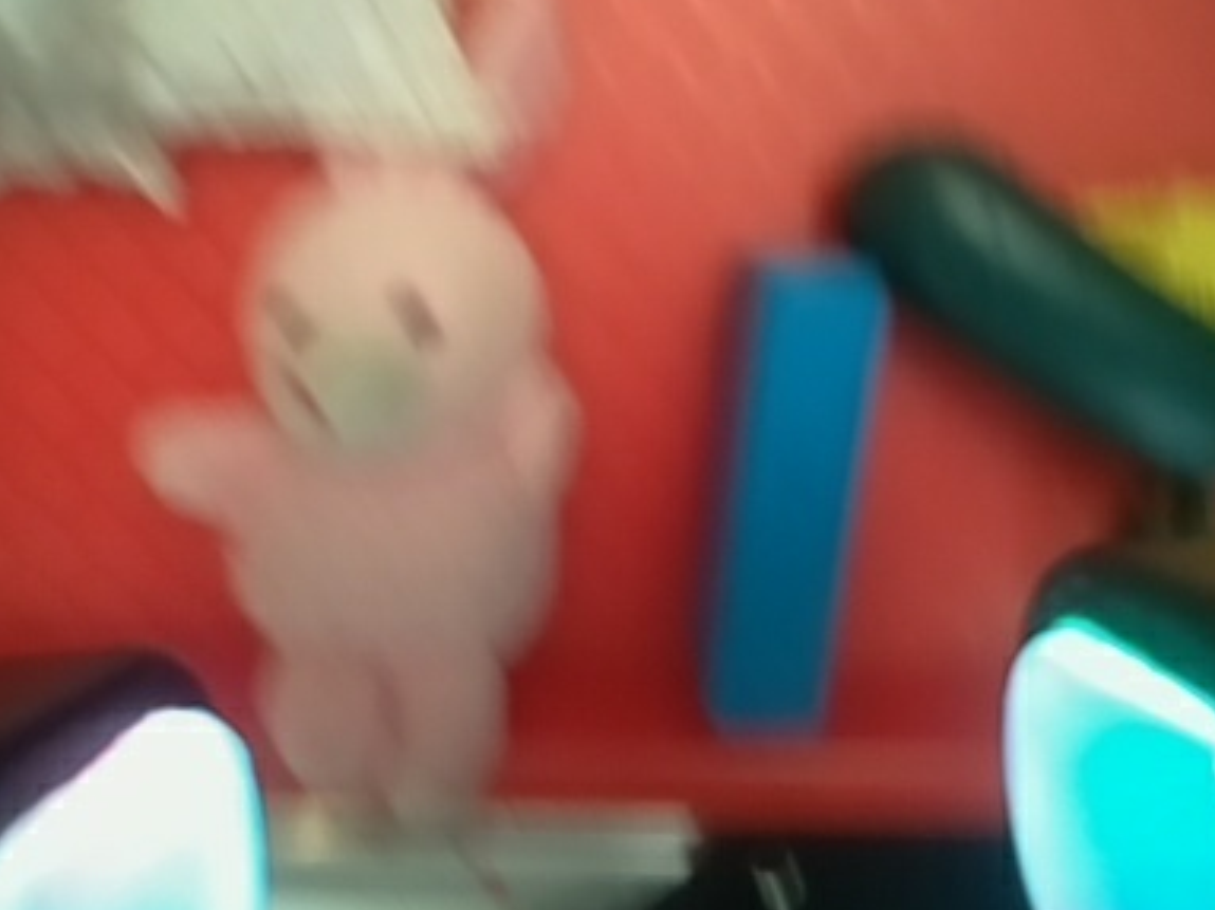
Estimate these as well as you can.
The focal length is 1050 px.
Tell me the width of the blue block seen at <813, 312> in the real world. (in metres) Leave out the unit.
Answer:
0.019
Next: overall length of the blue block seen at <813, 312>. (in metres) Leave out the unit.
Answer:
0.070
